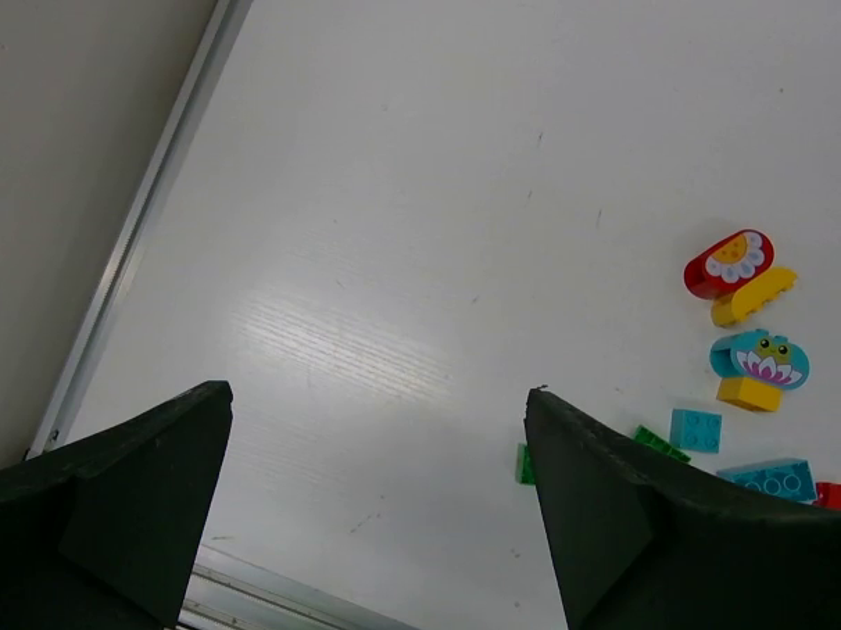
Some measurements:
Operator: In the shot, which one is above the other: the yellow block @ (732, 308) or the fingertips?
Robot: the yellow block @ (732, 308)
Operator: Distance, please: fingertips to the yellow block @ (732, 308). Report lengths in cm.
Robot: 40.1 cm
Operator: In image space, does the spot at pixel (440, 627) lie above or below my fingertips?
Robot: below
